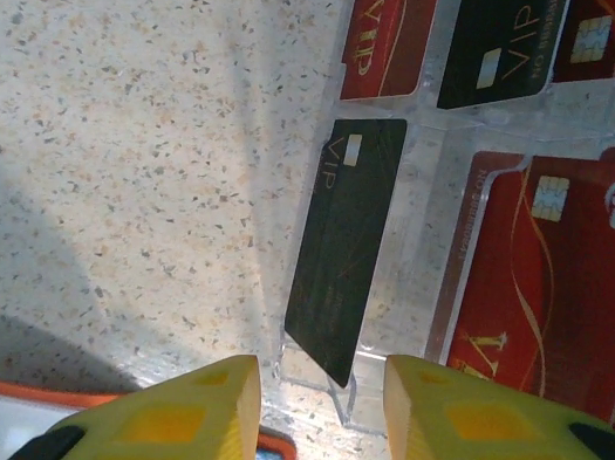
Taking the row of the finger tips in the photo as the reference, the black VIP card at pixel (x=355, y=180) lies above it.
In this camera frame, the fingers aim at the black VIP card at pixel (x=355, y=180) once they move up.
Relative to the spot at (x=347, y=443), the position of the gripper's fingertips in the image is higher.
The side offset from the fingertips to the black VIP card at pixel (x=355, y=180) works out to 0.012m to the right.
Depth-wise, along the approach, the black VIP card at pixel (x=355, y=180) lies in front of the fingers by 0.075m.
